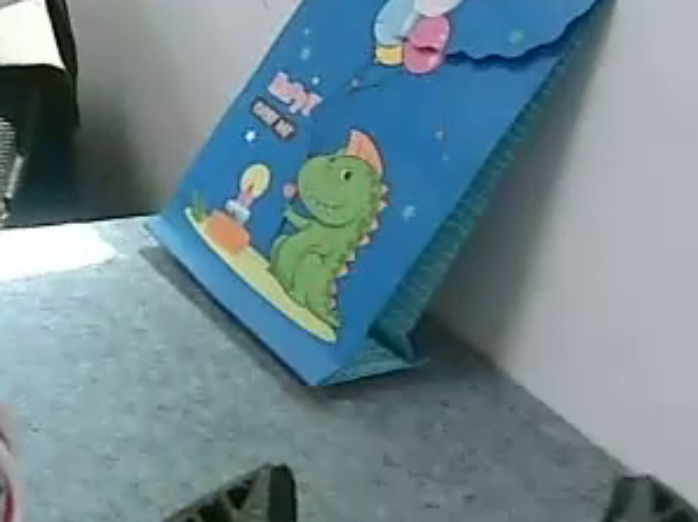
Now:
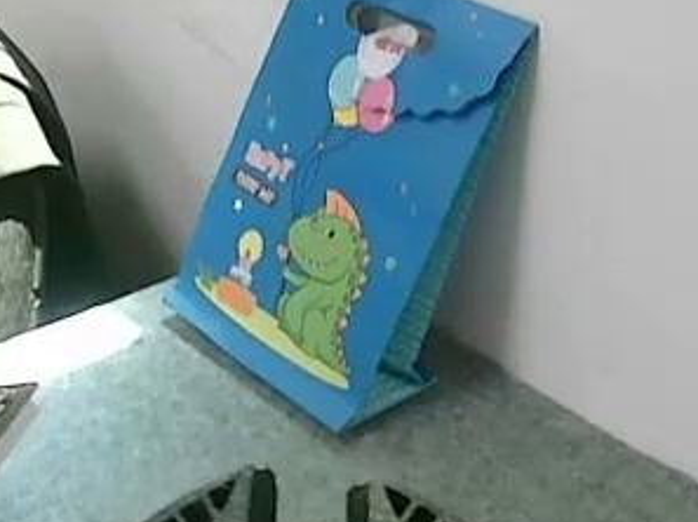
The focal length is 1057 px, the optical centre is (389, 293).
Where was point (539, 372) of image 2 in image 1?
[534, 373]
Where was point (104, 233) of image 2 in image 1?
[89, 181]
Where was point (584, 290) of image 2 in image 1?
[611, 285]
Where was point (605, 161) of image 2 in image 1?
[665, 141]
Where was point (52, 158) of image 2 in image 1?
[57, 60]
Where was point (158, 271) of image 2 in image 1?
hidden
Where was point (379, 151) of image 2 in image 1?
[419, 93]
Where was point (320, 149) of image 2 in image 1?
[354, 86]
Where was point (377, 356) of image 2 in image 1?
[371, 317]
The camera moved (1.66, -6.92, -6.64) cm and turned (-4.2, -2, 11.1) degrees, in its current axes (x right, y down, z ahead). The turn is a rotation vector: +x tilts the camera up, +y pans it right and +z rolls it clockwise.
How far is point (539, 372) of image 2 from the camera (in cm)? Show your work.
Match in image 1: (534, 373)
Lens distortion: small
Corrected for the turn = (534, 373) rotated by (4.2, 2, -11.1) degrees = (577, 263)
Parallax in y = 263 - 372 = -109 px
Pixels from centre = 263 - 293 = -30 px
Depth = (focal length · move down - pixels from centre · move ahead) / parallax = (1057 · (-6.92) - (-30) · (-6.64)) / (-109) = (-7314.44 - 199.2) / (-109) = -7513.64 / (-109) = 68.9 cm
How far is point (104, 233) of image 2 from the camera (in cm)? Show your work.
Match in image 1: (89, 181)
Lens distortion: small
Corrected for the turn = (89, 181) rotated by (4.2, 2, -11.1) degrees = (103, 160)
Parallax in y = 160 - 233 = -73 px
Pixels from centre = 160 - 293 = -133 px
Depth = (focal length · move down - pixels from centre · move ahead) / parallax = (1057 · (-6.92) - (-133) · (-6.64)) / (-73) = (-7314.44 - 883.12) / (-73) = -8197.56 / (-73) = 112.3 cm
